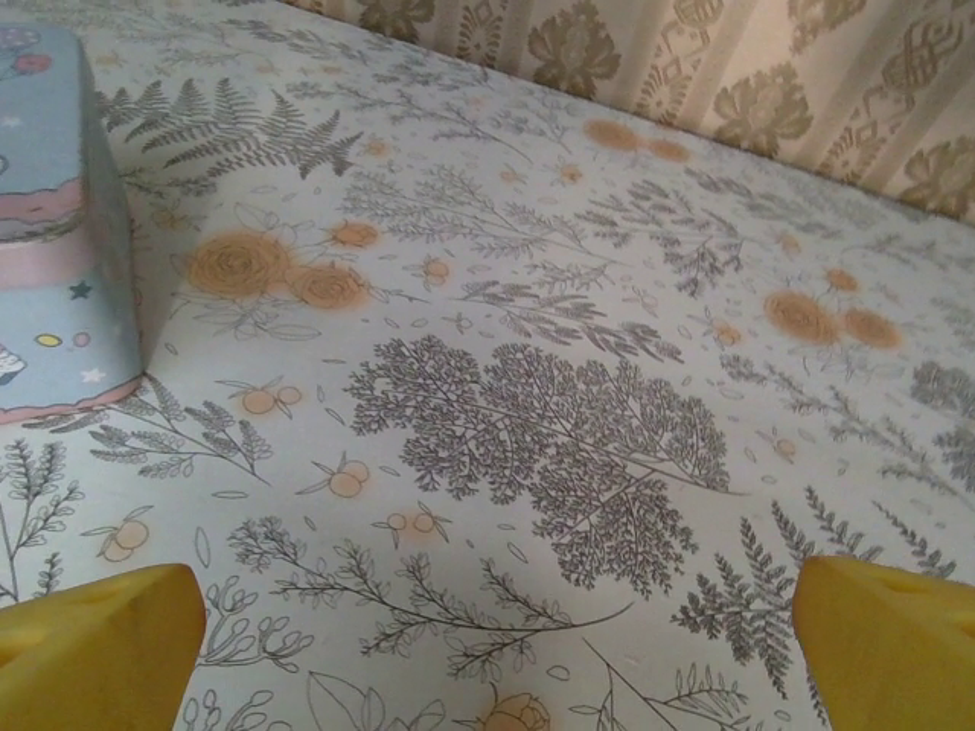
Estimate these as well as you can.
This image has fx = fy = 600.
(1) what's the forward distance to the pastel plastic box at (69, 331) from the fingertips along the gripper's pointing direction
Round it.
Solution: Approx. 10 centimeters.
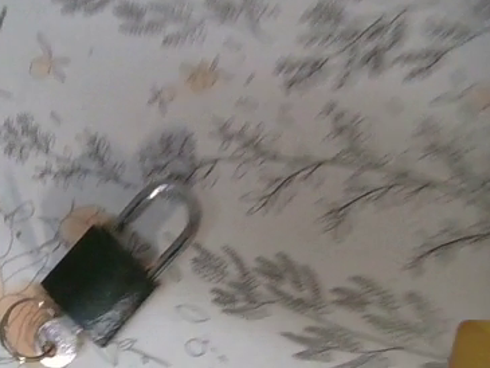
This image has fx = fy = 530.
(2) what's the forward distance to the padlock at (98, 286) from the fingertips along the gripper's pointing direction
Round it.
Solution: Approx. 7 centimeters.
